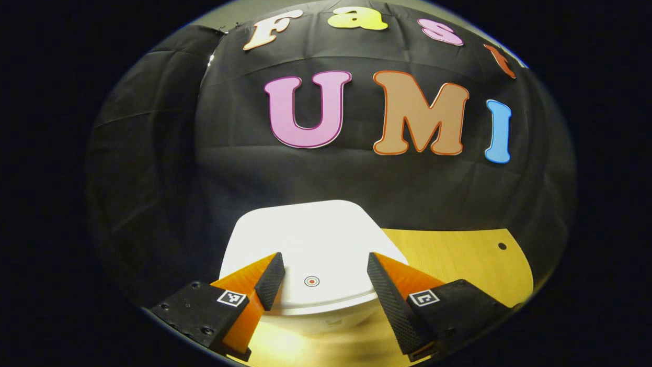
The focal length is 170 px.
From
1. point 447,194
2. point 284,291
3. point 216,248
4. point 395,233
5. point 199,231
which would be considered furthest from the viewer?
point 216,248

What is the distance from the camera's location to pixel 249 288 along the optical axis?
79 mm

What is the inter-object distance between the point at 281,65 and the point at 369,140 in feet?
1.421

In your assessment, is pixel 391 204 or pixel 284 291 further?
pixel 391 204

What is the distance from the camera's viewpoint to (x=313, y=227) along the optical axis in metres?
0.208

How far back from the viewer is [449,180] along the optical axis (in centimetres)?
45.0

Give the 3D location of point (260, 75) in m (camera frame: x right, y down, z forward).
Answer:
(-0.245, -0.455, 0.451)

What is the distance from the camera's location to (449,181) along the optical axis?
17.73 inches

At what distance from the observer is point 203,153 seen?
629mm

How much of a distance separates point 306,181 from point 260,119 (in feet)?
1.017

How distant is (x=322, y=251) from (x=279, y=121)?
49.3 centimetres

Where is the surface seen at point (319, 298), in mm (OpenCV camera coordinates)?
(-6, 112, 110)

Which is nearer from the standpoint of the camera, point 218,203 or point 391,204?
point 391,204

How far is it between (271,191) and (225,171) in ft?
0.831

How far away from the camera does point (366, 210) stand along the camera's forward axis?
58.3cm

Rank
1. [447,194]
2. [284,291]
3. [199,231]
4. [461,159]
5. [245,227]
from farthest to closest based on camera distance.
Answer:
[199,231], [447,194], [461,159], [245,227], [284,291]

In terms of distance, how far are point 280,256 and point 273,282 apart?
34mm

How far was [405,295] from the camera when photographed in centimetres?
6.9

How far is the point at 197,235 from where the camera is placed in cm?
63.6

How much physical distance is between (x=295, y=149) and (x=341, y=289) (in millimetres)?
491

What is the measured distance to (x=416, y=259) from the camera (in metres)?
0.412

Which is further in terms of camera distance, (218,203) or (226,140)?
(218,203)

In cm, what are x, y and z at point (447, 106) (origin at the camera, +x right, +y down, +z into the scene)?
(36.7, -26.8, 34.5)
